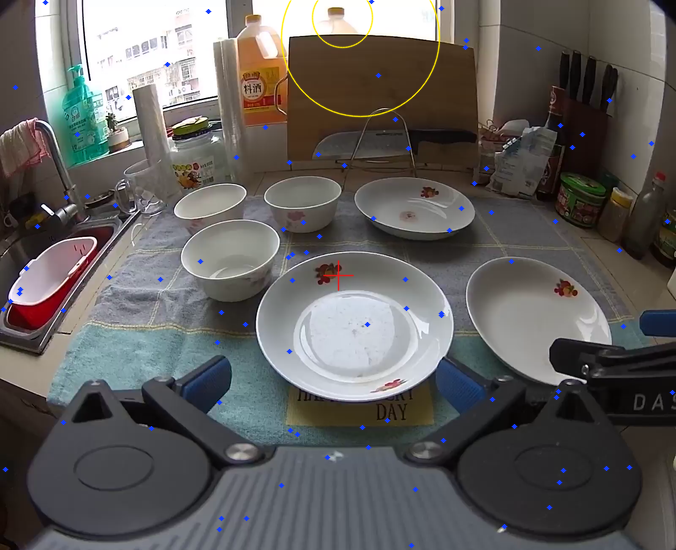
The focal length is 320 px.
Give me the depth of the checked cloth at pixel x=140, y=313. About 324 millimeters.
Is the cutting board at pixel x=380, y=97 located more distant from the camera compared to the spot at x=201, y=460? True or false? True.
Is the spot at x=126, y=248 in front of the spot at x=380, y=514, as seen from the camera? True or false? False.
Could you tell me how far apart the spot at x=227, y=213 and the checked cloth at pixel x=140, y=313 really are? About 173 millimeters.
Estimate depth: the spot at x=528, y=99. About 492 millimeters.
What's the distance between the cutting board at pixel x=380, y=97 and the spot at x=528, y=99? About 344 millimeters.
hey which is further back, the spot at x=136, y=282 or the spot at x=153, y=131 The spot at x=153, y=131.
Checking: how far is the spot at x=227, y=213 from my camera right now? About 395 millimeters.
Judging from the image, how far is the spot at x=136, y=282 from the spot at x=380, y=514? About 427 millimeters.
